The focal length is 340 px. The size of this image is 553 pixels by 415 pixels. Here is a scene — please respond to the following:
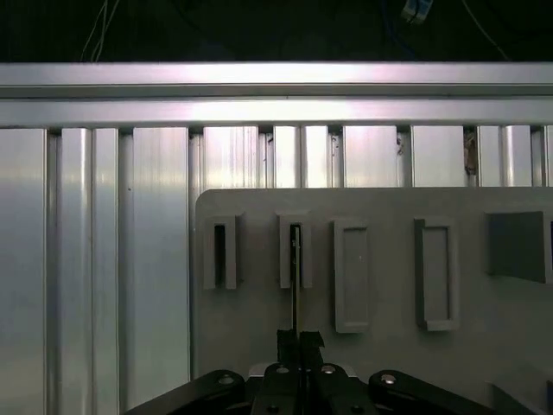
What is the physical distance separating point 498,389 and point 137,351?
0.649 ft

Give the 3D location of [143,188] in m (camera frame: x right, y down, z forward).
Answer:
(-0.074, -0.013, 0.194)

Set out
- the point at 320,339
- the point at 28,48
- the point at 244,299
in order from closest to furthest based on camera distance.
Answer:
the point at 320,339 → the point at 244,299 → the point at 28,48

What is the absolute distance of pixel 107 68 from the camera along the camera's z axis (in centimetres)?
19.3

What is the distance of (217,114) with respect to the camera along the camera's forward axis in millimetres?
196

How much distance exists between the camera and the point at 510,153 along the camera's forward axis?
198 mm

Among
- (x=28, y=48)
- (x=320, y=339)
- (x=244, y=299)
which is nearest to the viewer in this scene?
(x=320, y=339)

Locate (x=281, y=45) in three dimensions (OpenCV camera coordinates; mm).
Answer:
(19, -513, 1045)

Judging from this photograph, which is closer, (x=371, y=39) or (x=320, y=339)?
(x=320, y=339)

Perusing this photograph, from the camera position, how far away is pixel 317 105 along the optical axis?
0.649ft

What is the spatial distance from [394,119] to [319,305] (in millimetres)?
114

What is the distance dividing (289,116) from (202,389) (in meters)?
0.148

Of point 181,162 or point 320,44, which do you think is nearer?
point 181,162

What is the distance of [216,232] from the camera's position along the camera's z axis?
164 millimetres

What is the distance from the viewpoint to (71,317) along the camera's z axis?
19.0 cm

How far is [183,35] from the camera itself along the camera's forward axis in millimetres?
1040

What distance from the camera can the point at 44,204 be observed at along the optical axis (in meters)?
0.190

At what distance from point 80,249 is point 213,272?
0.281 feet

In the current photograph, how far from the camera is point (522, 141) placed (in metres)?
0.198

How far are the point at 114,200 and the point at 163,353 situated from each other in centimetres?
9.0

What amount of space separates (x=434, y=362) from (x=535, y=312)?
0.064 meters

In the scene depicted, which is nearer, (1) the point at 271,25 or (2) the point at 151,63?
(2) the point at 151,63

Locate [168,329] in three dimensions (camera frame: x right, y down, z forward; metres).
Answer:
(-0.060, 0.065, 0.190)
